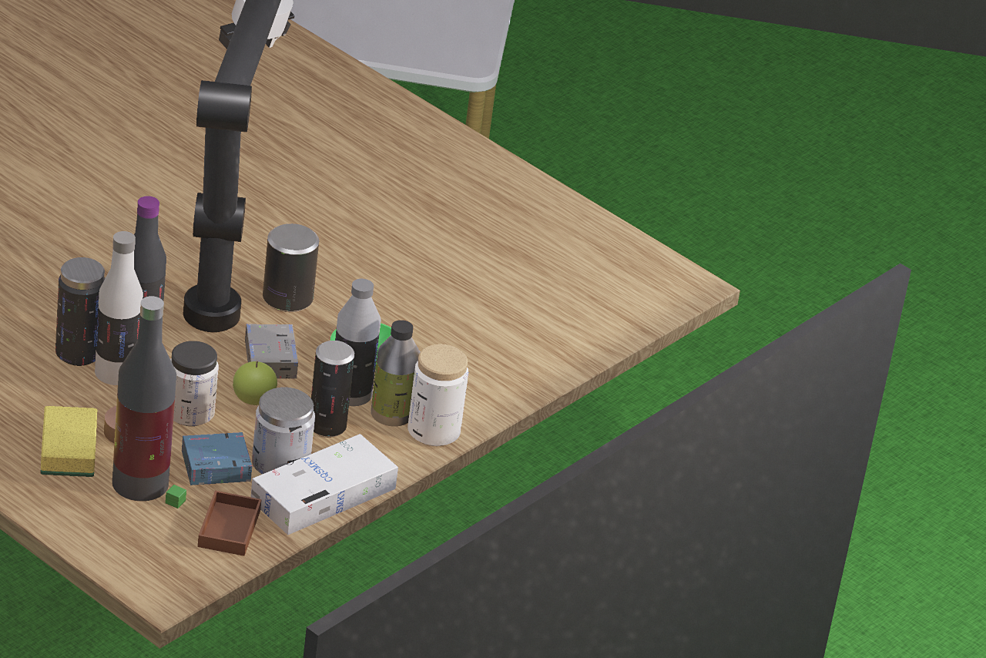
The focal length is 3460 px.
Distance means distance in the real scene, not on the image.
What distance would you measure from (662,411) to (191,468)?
63.6 centimetres

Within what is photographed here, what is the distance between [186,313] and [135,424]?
42.3cm

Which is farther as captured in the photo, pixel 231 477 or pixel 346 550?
pixel 346 550

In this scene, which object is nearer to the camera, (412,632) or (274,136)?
(412,632)

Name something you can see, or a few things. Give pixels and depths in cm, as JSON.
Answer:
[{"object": "can", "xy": [290, 267], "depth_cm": 493.9}]

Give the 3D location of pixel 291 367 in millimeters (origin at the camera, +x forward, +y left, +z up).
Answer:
(4854, 283, -55)

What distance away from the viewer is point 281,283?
16.268 feet

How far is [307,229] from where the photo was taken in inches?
195.68

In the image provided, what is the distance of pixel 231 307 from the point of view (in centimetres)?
492.7

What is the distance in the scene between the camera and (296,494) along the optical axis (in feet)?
15.095

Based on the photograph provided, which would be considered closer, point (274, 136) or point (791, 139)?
point (274, 136)

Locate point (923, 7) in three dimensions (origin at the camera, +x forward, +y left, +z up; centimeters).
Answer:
(712.1, -88.7, 66.2)

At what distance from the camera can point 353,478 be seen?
464.0 centimetres

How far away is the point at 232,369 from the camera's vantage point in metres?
4.868

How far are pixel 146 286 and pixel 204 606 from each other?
0.560 m

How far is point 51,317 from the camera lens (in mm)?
4918

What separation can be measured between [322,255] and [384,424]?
40.5 centimetres

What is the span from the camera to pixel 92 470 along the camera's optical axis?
15.211ft
